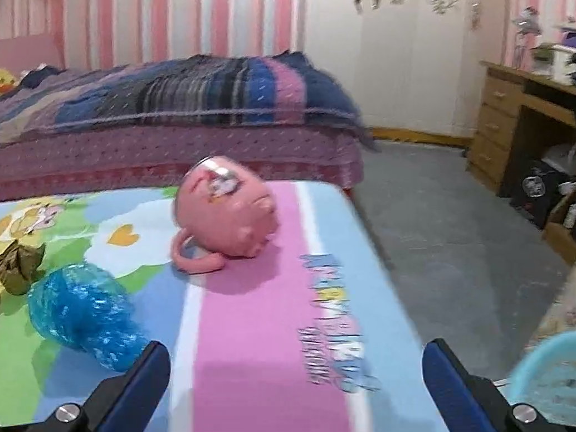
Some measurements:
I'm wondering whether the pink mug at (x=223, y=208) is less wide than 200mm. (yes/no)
yes

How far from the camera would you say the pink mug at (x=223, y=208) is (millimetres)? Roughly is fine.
approx. 270mm

